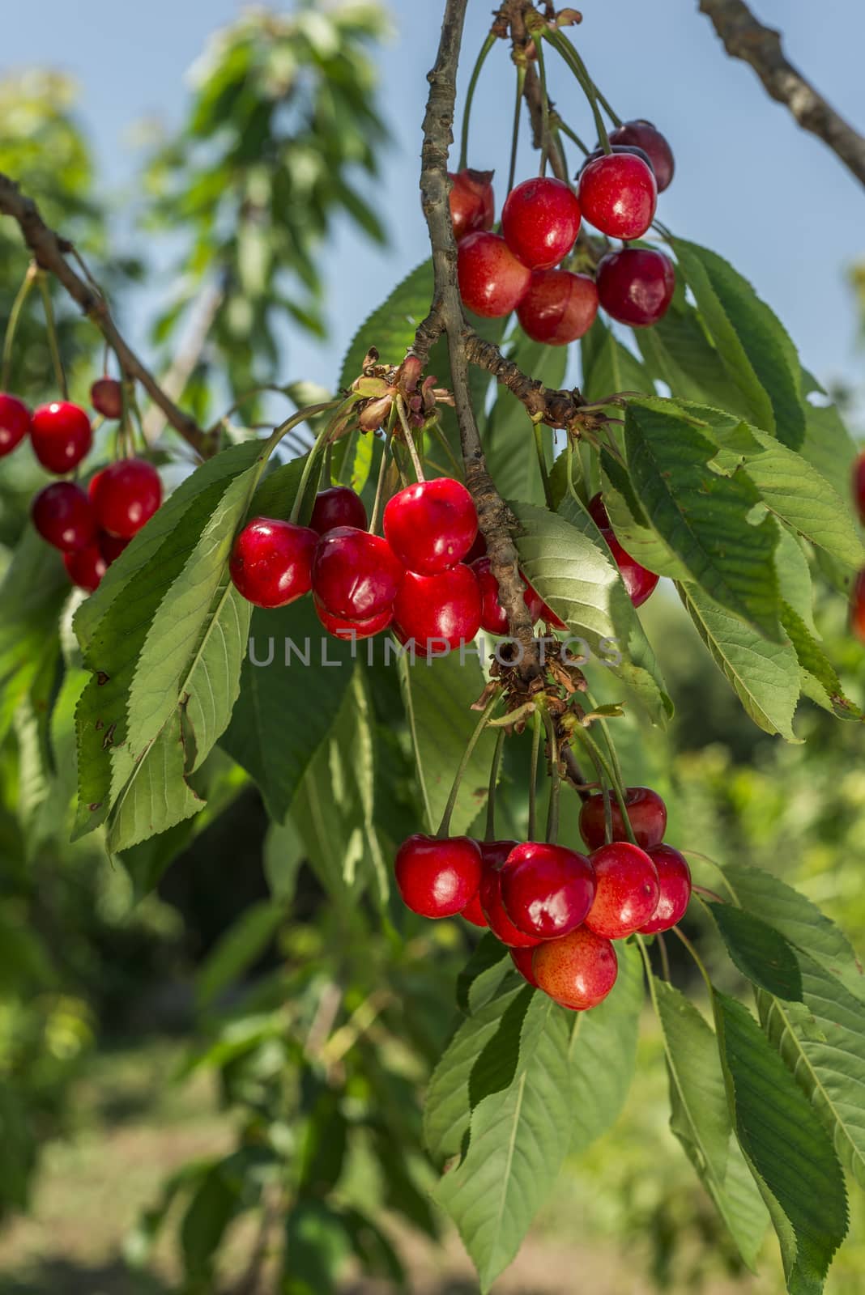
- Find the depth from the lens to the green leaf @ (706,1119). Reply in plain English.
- The photo places the green leaf @ (706,1119) at a depth of 43.2 cm.
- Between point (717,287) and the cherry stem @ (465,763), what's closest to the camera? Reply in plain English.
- Between point (717,287) and the cherry stem @ (465,763), the one that comes first in depth is the cherry stem @ (465,763).
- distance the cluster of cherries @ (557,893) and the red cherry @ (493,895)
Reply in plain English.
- Between the cluster of cherries @ (557,893) and the red cherry @ (493,895), the distance is 3.3 cm.
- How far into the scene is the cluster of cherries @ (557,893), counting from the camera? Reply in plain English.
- The cluster of cherries @ (557,893) lies at roughly 38.0 cm from the camera.
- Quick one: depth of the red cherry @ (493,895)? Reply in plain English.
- The scene depth at the red cherry @ (493,895) is 41.1 cm.
